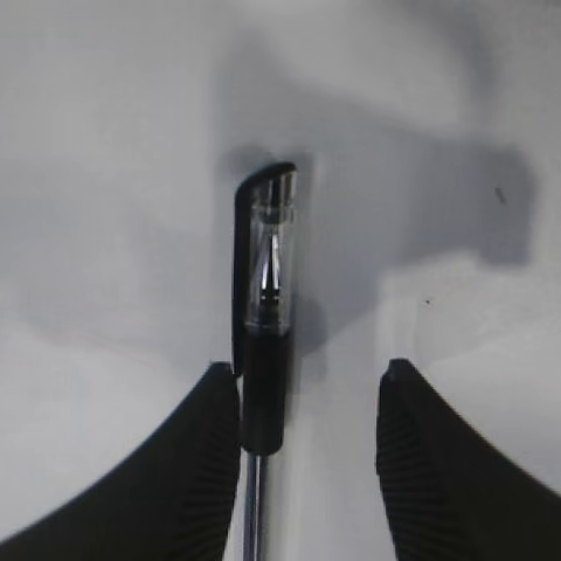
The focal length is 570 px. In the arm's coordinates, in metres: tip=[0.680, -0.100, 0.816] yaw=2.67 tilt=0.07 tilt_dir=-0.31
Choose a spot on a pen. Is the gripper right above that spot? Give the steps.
Pen: pixel (267, 304)
Going straight down, the gripper lands at: (307, 338)
Offset right in the image ≈ -0.009 m
Offset up in the image ≈ 0.012 m
Image right, in the arm's axes = (cos(yaw), sin(yaw)) = (cos(2.67), sin(2.67)) = (-0.891, 0.454)
Image up, in the arm's axes = (-sin(yaw), cos(yaw)) = (-0.454, -0.891)
Move = offset right * image right + offset up * image up = -0.009 * (-0.891, 0.454) + 0.012 * (-0.454, -0.891) = (0.003, -0.015) m
Goal = tip + move = (0.680, -0.100) + (0.003, -0.015) = (0.683, -0.115) m
Distance to move = sqrt(0.003^2 + (-0.015)^2) = 0.015 m
Lined up (within 0.02 m)? 0.015 < 0.02, so yes
